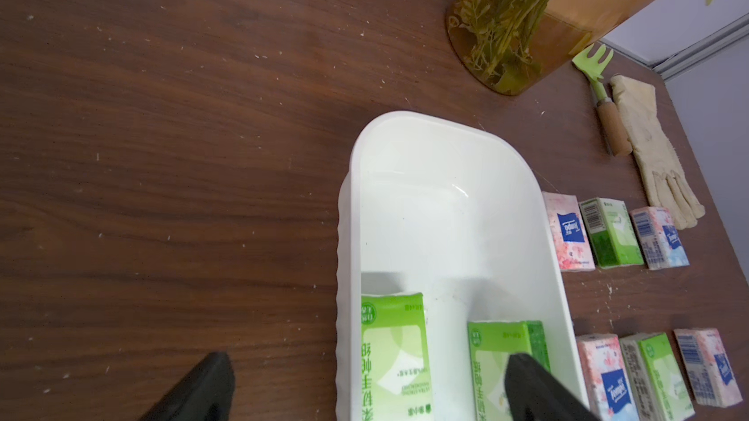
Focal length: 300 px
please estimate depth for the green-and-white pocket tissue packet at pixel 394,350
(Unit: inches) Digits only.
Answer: 7.5
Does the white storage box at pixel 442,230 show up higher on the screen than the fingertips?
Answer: yes
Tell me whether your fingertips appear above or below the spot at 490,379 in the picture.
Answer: above
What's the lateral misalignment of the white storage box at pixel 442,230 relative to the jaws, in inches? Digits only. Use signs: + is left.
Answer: -2.3
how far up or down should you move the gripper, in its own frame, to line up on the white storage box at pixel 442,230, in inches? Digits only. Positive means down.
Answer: 2.6
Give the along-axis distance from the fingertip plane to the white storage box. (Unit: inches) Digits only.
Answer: 6.4
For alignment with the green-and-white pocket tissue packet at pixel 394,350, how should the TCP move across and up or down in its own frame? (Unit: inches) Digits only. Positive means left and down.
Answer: -0.5, 3.2
